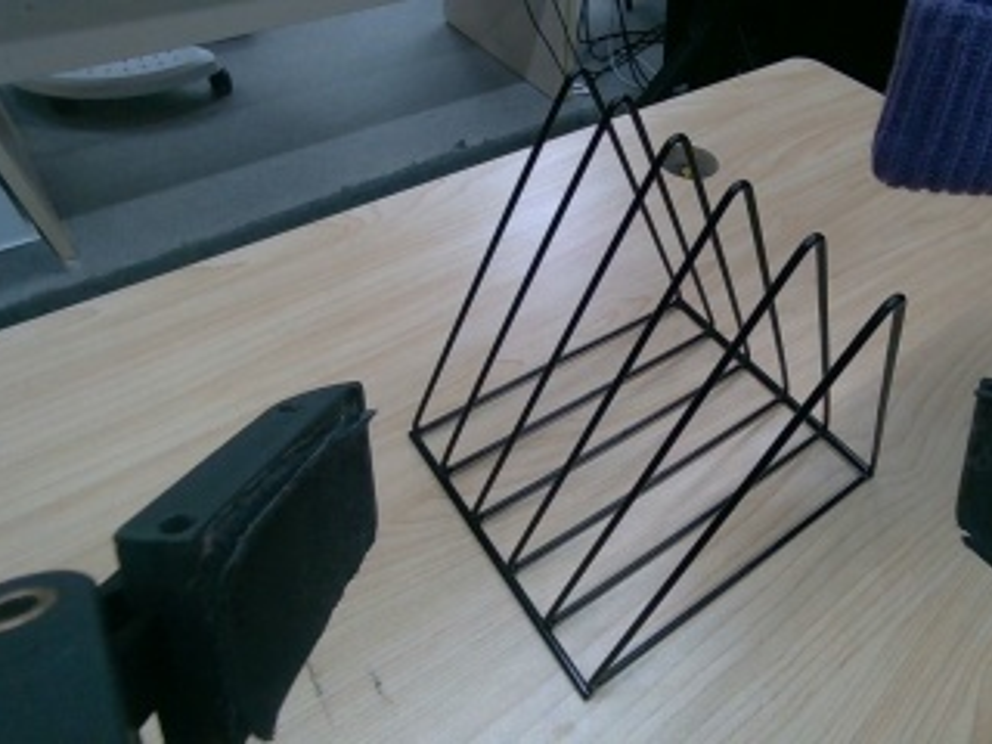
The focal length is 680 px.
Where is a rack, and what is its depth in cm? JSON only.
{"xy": [609, 457], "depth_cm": 35.9}
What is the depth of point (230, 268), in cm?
42.8
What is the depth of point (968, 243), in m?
0.51
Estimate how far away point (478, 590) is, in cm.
30.7
